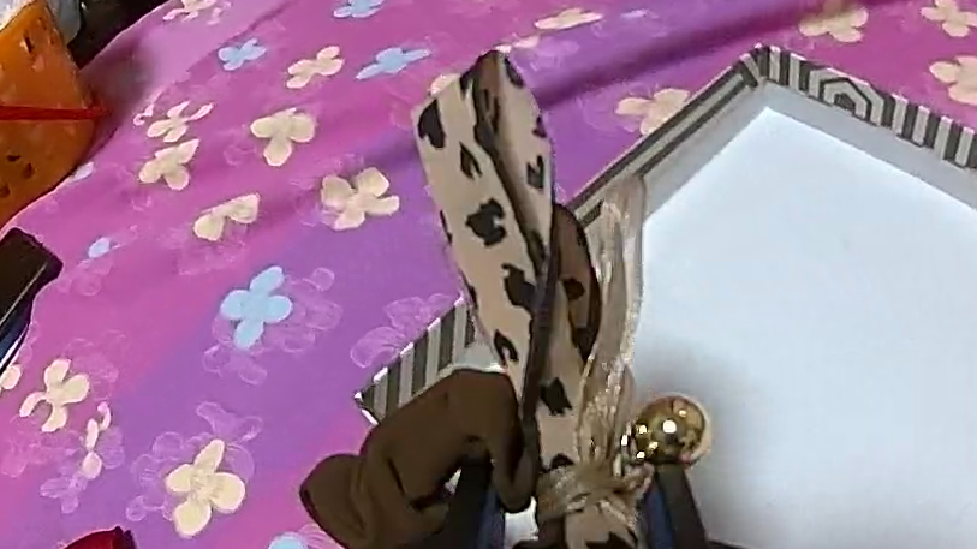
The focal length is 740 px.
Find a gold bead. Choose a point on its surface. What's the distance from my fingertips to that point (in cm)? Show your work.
Where the fingertips would meet: pixel (568, 498), depth ≈ 12.9 cm
Gold bead: pixel (672, 427), depth ≈ 12.0 cm
Ahead = object depth − fingertip depth = 12.0 − 12.9 = -0.9 cm
Right of the fingertips ≈ 1.7 cm
Down from the fingertips ≈ -1.5 cm
Distance = √(ahead² + right² + down²) = √((-0.9)² + 1.7² + (-1.5)²) = 2.4 cm
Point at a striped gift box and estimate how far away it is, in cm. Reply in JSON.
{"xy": [958, 388], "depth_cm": 23.0}
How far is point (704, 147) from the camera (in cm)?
30.8
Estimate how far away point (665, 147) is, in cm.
28.9
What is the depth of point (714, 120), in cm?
30.6
